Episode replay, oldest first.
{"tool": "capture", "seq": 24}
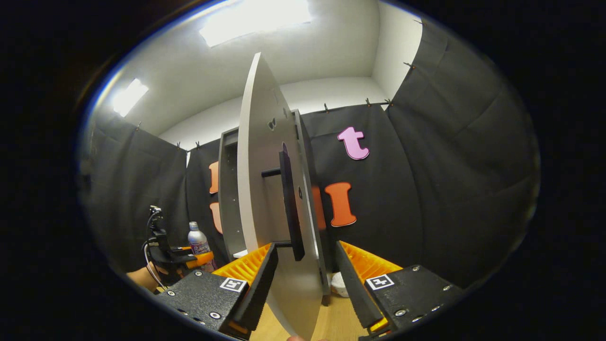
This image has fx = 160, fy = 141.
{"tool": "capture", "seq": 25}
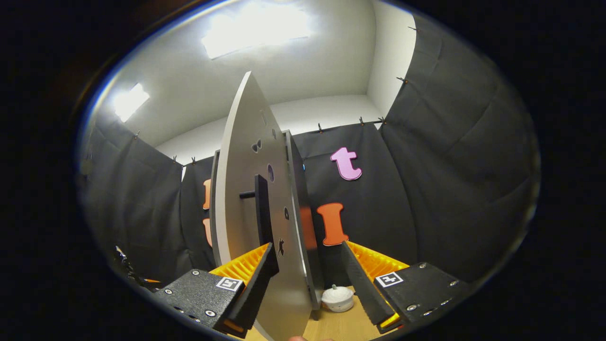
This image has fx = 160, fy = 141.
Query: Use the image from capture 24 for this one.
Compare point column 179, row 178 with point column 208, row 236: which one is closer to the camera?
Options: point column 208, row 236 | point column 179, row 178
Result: point column 208, row 236
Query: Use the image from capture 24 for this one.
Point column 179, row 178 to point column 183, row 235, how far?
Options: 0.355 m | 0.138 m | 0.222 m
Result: 0.355 m
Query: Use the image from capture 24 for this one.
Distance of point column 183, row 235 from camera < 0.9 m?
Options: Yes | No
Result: Yes
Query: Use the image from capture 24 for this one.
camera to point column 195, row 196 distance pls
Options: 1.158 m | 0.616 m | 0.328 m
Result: 0.616 m
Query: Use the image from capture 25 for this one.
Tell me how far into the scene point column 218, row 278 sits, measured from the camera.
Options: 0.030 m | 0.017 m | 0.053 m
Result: 0.053 m
